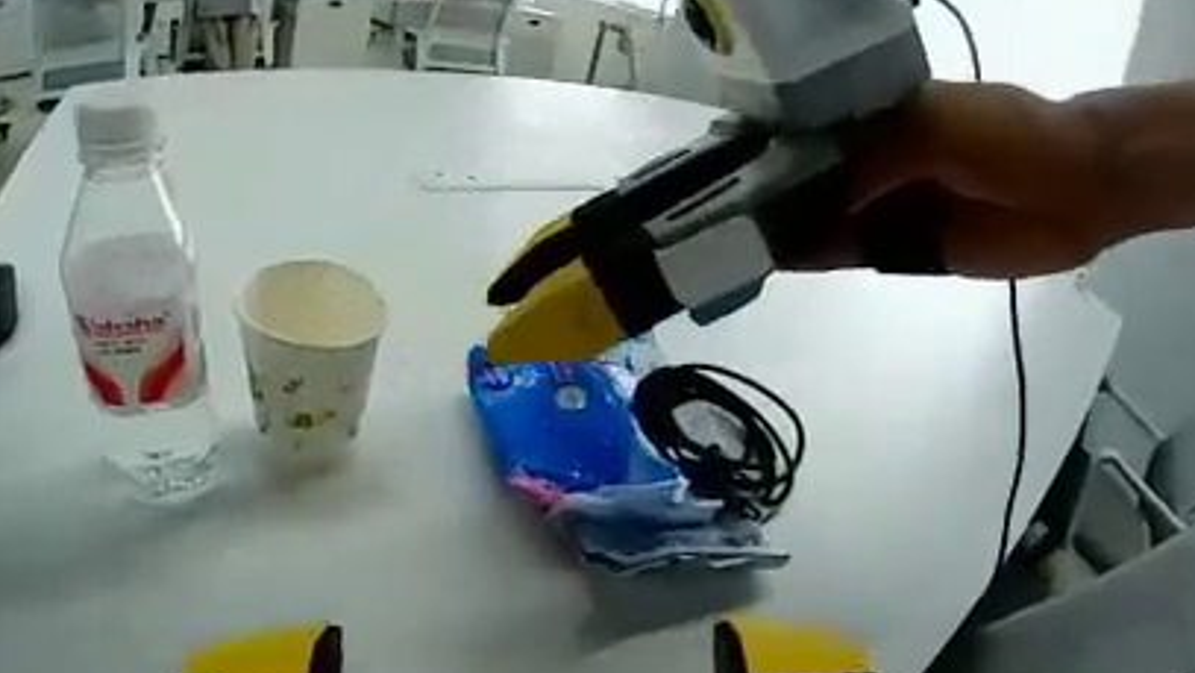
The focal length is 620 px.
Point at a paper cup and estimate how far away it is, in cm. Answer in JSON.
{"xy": [309, 354], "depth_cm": 23.5}
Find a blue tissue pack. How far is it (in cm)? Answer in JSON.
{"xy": [565, 427], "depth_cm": 31.3}
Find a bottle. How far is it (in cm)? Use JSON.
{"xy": [136, 292], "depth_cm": 18.0}
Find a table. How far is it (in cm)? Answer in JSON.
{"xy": [453, 627], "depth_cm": 23.4}
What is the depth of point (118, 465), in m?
0.223
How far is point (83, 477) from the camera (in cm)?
24.0
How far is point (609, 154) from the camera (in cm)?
83.6
